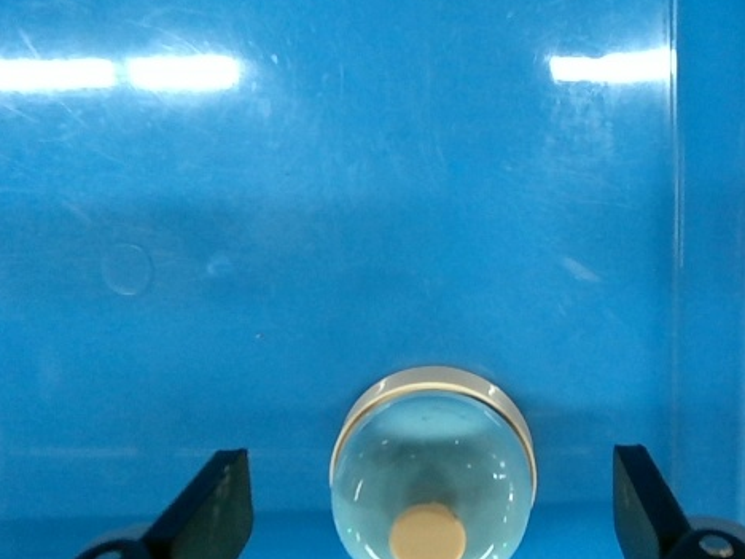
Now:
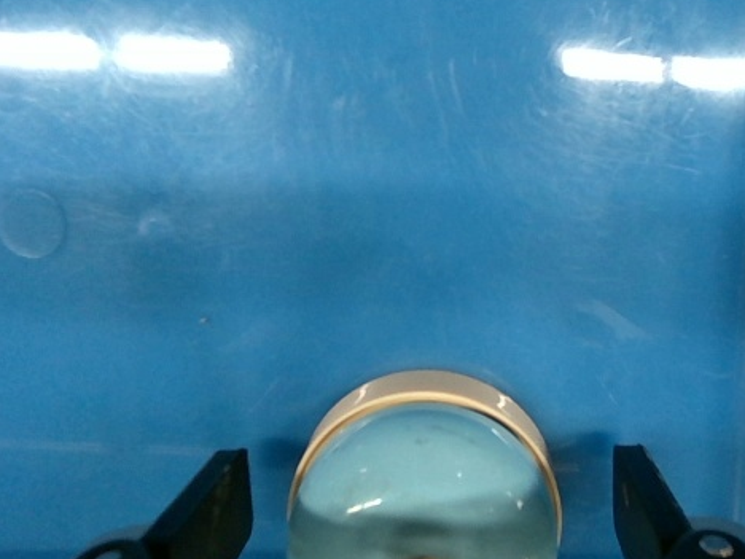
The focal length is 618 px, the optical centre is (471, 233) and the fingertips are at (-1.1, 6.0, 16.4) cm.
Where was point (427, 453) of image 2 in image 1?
[431, 427]
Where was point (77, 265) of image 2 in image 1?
[160, 297]
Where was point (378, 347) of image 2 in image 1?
[393, 349]
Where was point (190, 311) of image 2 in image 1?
[247, 329]
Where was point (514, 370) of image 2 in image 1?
[499, 361]
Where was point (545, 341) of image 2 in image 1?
[521, 339]
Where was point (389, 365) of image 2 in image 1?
[402, 363]
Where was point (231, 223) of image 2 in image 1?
[276, 260]
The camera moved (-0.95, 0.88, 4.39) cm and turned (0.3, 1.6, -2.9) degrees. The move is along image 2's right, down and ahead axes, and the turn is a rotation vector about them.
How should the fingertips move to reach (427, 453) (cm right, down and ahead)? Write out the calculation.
In image 1: (431, 427)
Lens distortion: small
With the camera's turn undone = (431, 427) rotated by (-0.3, -1.6, 2.9) degrees = (404, 428)
Parallax in y = 428 - 453 = -25 px
Pixels from centre = 428 - 233 = 195 px
Depth = (focal length * move down - pixels from centre * move ahead) / parallax = (618 * 0.88 - 195 * 4.39) / (-25) = (543.84 - 856.05) / (-25) = -312.21 / (-25) = 12.5 cm
Right of the camera = (x - centre x) * depth / focal length = (427 - 471) * 12.5 / 618 = -0.9 cm
Down from the camera = (y - centre y) * depth / focal length = (453 - 233) * 12.5 / 618 = 4.4 cm
Offset = (right, down, depth) - fingertips = (-0.9, 4.4, 12.5) - (-1.1, 6.0, 16.4) = (0.2, -1.6, -3.9) cm
Between the fingers? no
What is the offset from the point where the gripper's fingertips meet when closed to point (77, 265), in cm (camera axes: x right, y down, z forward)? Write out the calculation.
In image 1: (160, 297)
Lens distortion: small
With the camera's turn undone = (160, 297) rotated by (-0.3, -1.6, 2.9) degrees = (135, 285)
Parallax in x = 135 - 77 = 58 px
Pixels from centre = 135 - 471 = -336 px
Depth = (focal length * move right - pixels from centre * move ahead) / parallax = (618 * (-0.95) - (-336) * 4.39) / 58 = (-587.1 - (-1475.04)) / 58 = 887.94 / 58 = 15.3 cm
Right of the camera = (x - centre x) * depth / focal length = (77 - 471) * 15.3 / 618 = -9.8 cm
Down from the camera = (y - centre y) * depth / focal length = (265 - 233) * 15.3 / 618 = 0.8 cm
Offset = (right, down, depth) - fingertips = (-9.8, 0.8, 15.3) - (-1.1, 6.0, 16.4) = (-8.7, -5.2, -1.1) cm
Between the fingers? no
